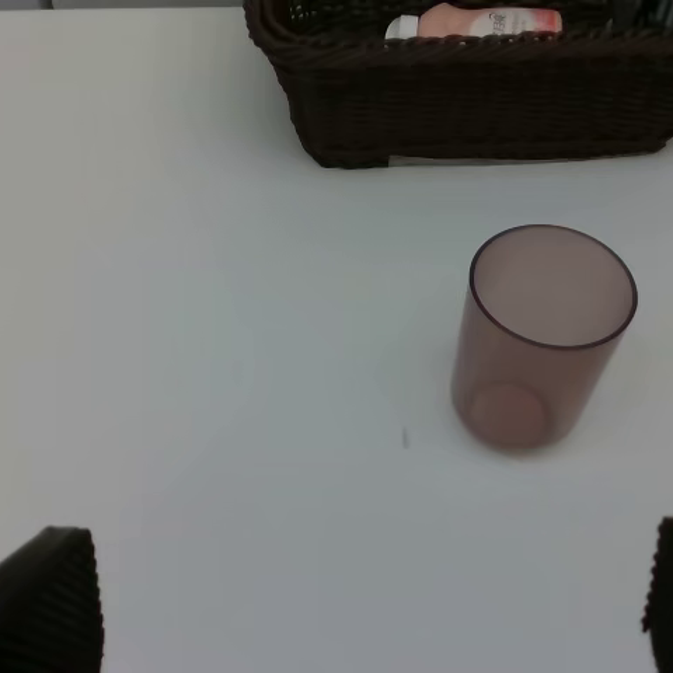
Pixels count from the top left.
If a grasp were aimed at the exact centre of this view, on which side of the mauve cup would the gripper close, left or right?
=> Left.
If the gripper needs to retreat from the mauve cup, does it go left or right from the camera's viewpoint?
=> Left.
